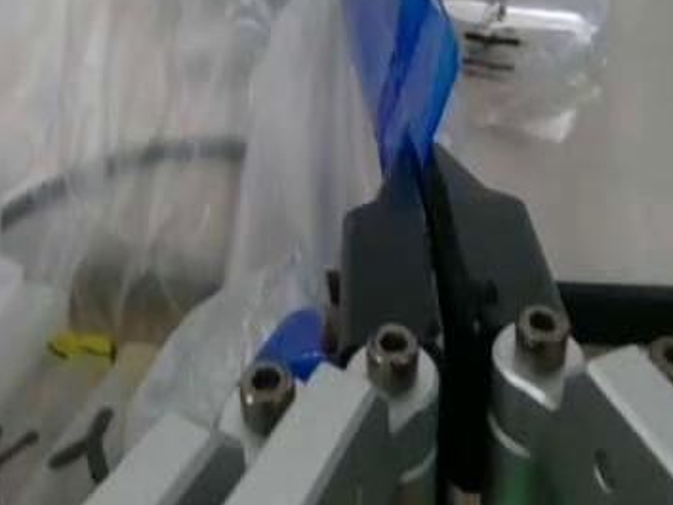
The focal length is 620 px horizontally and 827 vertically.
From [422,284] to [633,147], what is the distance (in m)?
0.44

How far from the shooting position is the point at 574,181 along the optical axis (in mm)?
500

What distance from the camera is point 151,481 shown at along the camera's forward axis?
73 mm

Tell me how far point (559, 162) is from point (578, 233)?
55 mm

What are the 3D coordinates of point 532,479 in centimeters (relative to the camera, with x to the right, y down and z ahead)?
(2.7, 2.3, 8.7)

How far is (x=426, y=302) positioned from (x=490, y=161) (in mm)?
435

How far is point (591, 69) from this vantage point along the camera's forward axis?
1.220 ft

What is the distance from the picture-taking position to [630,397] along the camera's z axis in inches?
2.76

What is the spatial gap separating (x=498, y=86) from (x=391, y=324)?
1.144ft

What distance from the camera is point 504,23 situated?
391 mm

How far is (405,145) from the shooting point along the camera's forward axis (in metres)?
0.13

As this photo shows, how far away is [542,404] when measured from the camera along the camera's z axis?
0.270ft

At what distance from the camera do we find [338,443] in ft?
0.23

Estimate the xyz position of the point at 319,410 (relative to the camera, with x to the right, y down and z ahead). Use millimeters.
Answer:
(-2, 14, 75)

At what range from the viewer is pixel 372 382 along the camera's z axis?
8.5 centimetres

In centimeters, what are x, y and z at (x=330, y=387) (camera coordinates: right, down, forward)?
(-0.1, 1.2, 7.8)
